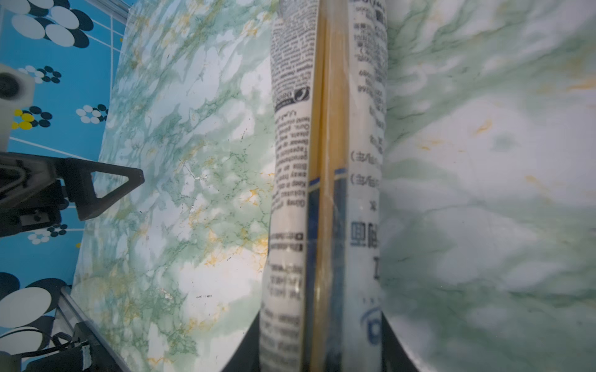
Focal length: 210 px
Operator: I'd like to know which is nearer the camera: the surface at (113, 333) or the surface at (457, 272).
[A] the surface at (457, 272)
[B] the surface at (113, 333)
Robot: A
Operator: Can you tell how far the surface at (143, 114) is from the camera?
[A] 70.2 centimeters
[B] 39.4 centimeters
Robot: B
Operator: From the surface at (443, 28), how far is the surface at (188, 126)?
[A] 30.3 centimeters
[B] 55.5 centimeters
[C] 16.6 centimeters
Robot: A
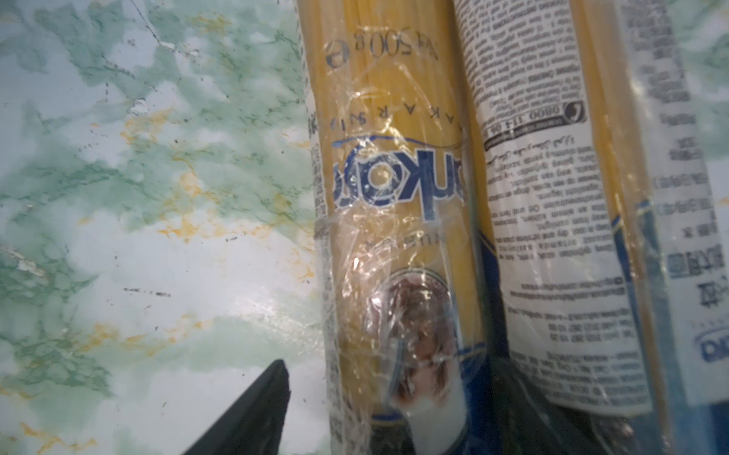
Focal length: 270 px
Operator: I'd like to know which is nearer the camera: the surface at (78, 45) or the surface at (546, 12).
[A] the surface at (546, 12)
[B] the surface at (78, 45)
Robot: A
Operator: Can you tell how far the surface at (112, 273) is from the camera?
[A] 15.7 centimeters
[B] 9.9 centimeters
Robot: A
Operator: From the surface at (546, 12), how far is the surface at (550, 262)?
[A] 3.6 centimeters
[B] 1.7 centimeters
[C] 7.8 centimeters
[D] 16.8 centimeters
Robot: C
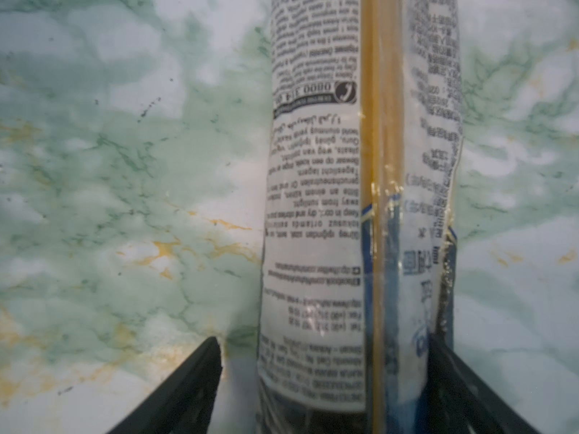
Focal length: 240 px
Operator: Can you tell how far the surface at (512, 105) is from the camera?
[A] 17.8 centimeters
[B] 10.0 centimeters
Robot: B
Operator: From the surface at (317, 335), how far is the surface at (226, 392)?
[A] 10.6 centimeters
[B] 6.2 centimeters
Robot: B
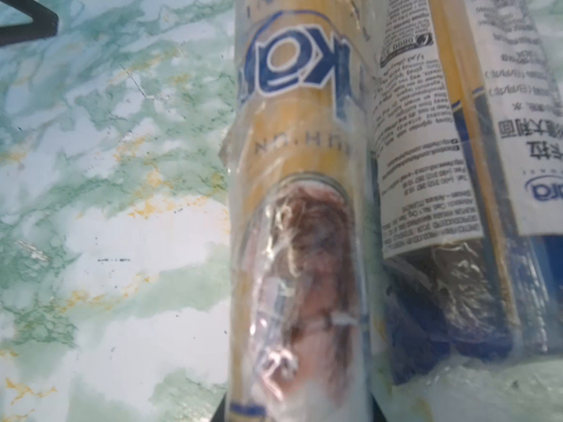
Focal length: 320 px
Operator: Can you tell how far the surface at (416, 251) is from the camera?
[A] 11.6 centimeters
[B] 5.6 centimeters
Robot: A
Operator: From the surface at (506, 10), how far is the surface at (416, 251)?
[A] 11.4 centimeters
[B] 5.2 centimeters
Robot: A
